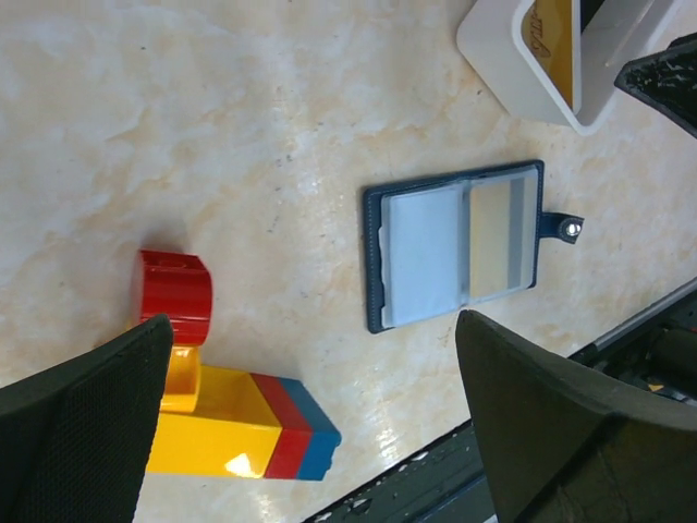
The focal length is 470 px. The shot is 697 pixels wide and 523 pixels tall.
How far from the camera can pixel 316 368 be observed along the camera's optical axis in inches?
12.90

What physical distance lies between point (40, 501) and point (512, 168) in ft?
1.131

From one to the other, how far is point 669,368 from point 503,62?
36.2cm

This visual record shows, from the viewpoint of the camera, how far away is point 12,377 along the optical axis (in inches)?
9.38

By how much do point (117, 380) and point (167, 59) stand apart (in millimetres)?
190

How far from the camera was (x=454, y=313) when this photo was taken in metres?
0.373

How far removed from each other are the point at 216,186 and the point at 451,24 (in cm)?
18.3

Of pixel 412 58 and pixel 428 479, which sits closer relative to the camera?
pixel 412 58

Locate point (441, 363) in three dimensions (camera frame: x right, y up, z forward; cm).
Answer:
(7.4, -8.1, 38.2)

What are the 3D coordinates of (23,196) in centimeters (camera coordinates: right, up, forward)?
(-16.0, 3.2, 22.0)

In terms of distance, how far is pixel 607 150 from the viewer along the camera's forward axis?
40.4cm

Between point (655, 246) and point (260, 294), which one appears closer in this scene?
point (260, 294)

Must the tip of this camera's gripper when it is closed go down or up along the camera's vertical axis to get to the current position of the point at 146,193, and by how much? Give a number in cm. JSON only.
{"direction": "up", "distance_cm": 5.6}

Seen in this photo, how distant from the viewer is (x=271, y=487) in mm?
338

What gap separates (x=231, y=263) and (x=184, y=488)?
15.7 centimetres

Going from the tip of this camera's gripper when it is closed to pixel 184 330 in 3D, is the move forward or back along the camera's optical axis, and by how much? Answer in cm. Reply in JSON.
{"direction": "forward", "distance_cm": 6.3}

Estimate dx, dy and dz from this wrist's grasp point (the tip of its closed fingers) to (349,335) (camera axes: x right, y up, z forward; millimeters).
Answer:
(10, -32, 184)

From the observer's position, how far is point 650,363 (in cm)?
48.6

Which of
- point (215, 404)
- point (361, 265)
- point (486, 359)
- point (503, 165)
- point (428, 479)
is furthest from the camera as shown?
point (428, 479)

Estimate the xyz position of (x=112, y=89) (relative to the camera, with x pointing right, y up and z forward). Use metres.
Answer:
(-0.118, 0.086, 0.226)

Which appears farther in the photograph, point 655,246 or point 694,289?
point 694,289

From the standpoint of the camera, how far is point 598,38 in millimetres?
331

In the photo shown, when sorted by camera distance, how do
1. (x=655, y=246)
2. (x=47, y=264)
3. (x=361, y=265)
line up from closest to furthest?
1. (x=47, y=264)
2. (x=361, y=265)
3. (x=655, y=246)

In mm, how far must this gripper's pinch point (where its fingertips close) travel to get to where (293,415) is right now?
140

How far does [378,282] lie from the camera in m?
0.324

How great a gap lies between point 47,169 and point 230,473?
0.180 meters

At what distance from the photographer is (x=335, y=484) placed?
36.6 cm
